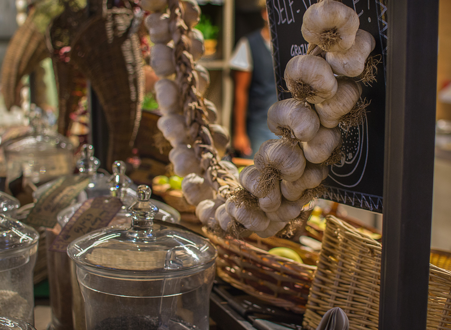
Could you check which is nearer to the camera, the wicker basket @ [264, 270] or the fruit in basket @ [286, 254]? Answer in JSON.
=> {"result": "wicker basket"}
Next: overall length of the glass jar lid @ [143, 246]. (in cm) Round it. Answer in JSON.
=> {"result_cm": 19}
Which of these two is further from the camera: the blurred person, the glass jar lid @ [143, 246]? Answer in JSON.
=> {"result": "blurred person"}
